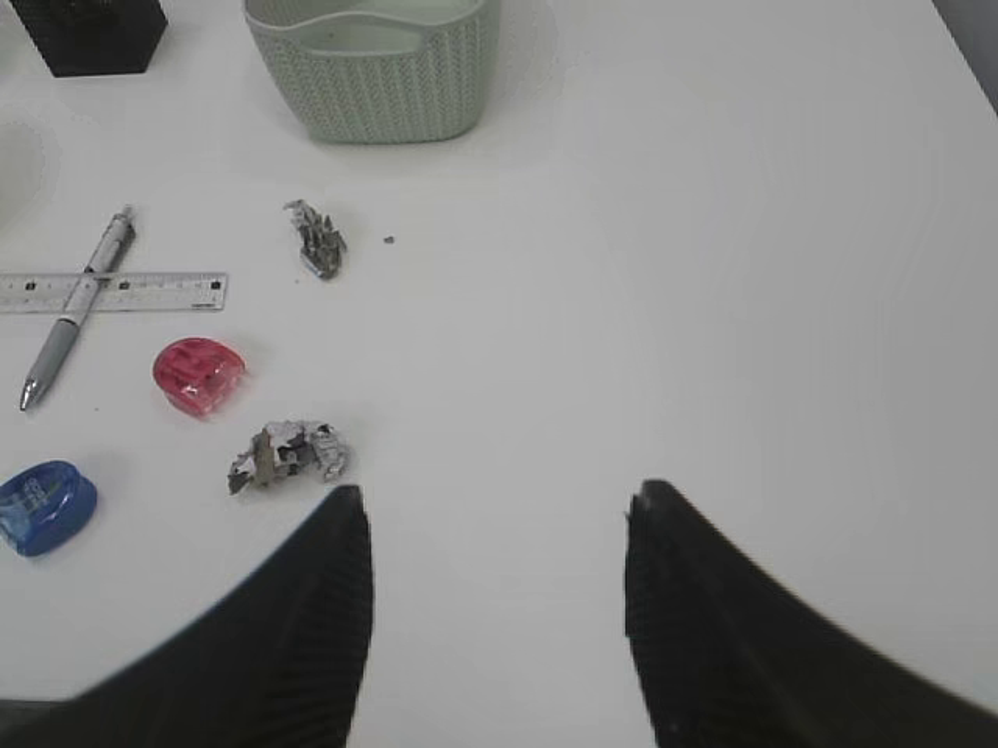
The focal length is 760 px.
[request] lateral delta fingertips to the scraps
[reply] Left 9.1 cm
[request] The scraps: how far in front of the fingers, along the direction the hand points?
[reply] 20.3 cm
